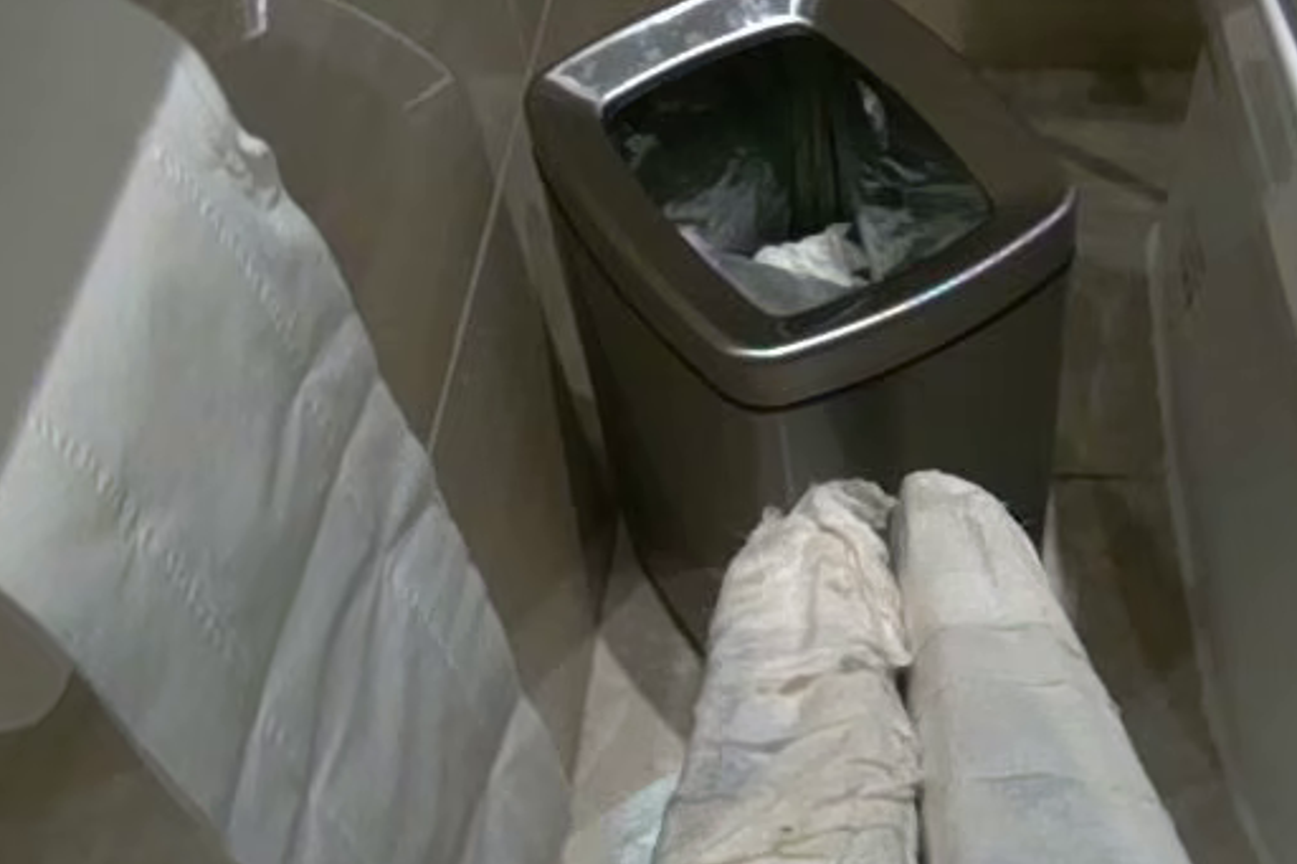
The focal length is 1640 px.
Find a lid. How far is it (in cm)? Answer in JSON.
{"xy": [773, 358], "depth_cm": 64.0}
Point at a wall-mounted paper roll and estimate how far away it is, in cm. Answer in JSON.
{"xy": [18, 376], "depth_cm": 22.7}
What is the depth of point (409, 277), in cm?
60.3
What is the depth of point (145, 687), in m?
0.250
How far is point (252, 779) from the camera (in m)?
0.285
